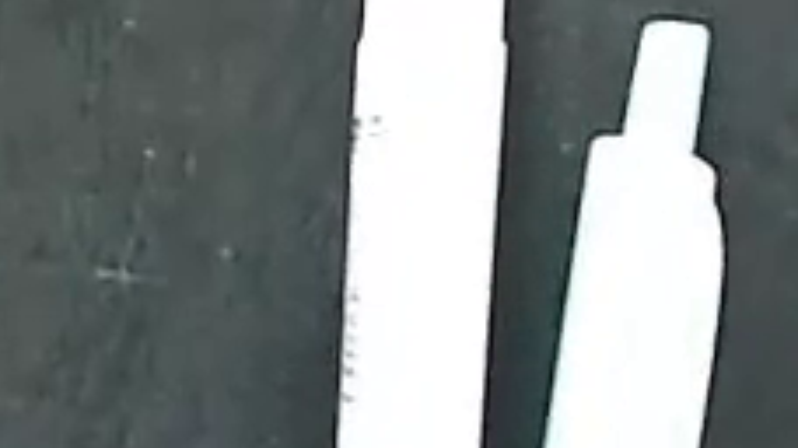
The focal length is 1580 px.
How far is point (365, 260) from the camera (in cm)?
13.9
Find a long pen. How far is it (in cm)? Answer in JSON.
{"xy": [397, 421], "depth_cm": 14.0}
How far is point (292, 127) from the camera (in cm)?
14.3
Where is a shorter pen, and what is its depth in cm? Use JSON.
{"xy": [635, 365], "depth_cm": 14.1}
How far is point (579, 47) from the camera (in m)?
0.141
